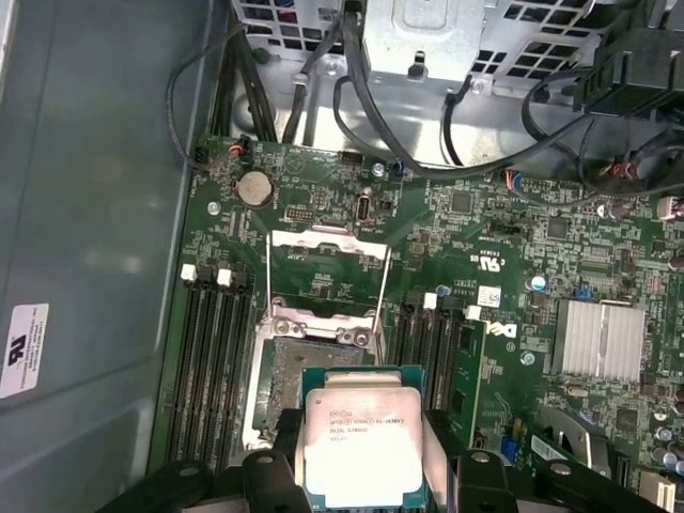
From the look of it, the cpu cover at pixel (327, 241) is 24.9 centimeters from the camera.
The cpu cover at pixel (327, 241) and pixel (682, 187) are 20.9 centimeters apart.
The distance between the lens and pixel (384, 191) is 25.3 centimeters.
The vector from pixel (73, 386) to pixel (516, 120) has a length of 27.9 centimeters.
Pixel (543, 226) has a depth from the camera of 25.0 centimeters.
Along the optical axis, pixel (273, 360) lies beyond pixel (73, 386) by 7.6 centimeters.
